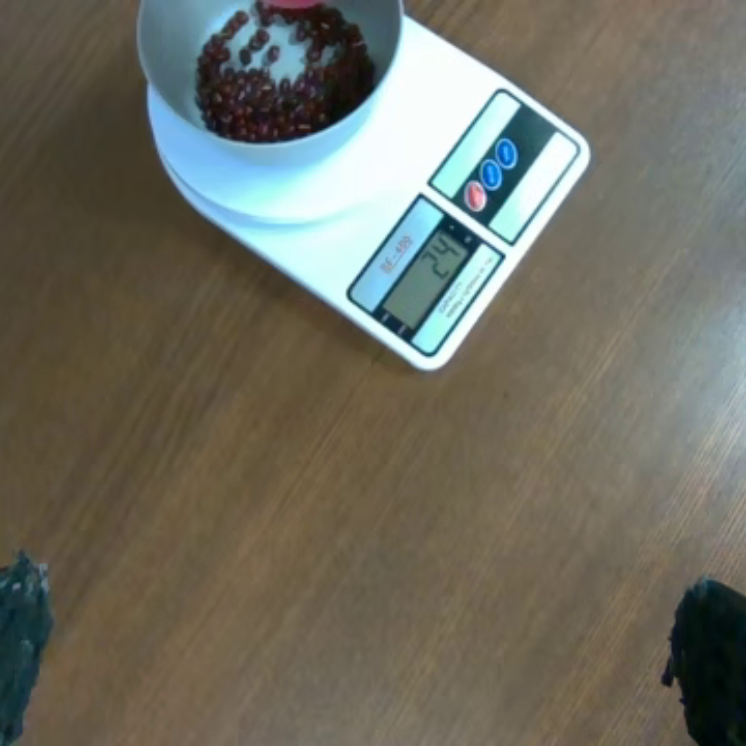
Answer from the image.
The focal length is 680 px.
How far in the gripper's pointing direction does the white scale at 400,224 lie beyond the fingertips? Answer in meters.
~0.276 meters

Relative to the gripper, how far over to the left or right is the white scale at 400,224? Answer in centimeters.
right: 1.5 centimeters

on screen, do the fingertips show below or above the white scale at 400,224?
below

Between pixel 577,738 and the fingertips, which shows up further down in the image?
pixel 577,738

